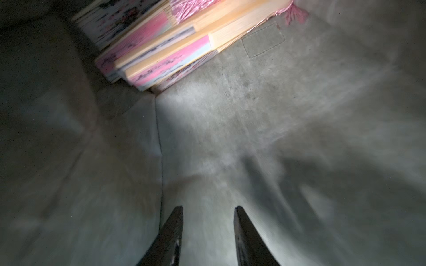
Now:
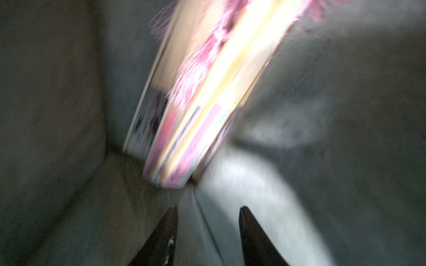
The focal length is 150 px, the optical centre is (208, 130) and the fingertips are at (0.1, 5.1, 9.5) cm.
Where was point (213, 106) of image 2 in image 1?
[204, 35]
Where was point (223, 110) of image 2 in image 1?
[208, 44]
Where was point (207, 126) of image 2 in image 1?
[191, 50]
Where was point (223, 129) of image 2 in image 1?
[197, 60]
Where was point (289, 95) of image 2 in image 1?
[252, 59]
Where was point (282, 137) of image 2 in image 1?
[238, 82]
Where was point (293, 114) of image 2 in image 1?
[249, 71]
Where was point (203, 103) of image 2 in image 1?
[198, 27]
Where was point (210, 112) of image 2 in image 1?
[199, 40]
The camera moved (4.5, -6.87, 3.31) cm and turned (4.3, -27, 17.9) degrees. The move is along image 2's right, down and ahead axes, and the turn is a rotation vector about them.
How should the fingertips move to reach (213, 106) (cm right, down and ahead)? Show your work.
Same point in image 1: (204, 35)
Lens distortion: small, but non-square pixels can throw off triangulation
Depth by eye ≈ 14.4 cm
Right of the camera = (x - centre x) · depth / focal length = (213 - 208) · 14.4 / 150 = 0.5 cm
Down from the camera = (y - centre y) · depth / focal length = (106 - 130) · 14.4 / 150 = -2.3 cm
Offset = (right, down, depth) - fingertips = (0.5, -2.3, 14.4) - (0.1, 5.1, 9.5) = (0.4, -7.4, 4.9) cm
Between the fingers? no
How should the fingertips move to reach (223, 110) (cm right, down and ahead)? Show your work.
Same point in image 1: (208, 44)
Lens distortion: small, but non-square pixels can throw off triangulation
Depth by eye ≈ 14.8 cm
Right of the camera = (x - centre x) · depth / focal length = (223 - 208) · 14.8 / 150 = 1.5 cm
Down from the camera = (y - centre y) · depth / focal length = (110 - 130) · 14.8 / 150 = -2.0 cm
Offset = (right, down, depth) - fingertips = (1.5, -2.0, 14.8) - (0.1, 5.1, 9.5) = (1.4, -7.1, 5.3) cm
Between the fingers? no
